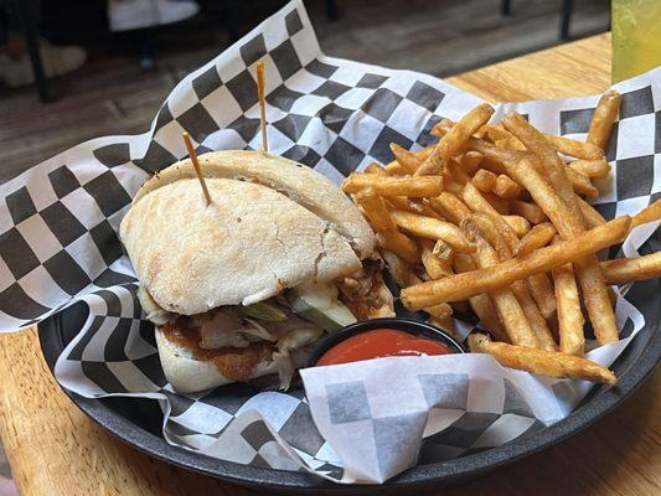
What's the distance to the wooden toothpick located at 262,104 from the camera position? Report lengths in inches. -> 24.9 in, roughly.
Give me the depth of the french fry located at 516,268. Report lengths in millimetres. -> About 578 mm from the camera.
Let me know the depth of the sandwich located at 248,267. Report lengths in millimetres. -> About 596 mm.
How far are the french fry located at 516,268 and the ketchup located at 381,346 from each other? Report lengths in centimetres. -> Around 7.3 cm, point to point.
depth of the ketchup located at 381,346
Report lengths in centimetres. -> Depth: 56.8 cm.
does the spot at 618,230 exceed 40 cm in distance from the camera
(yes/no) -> yes
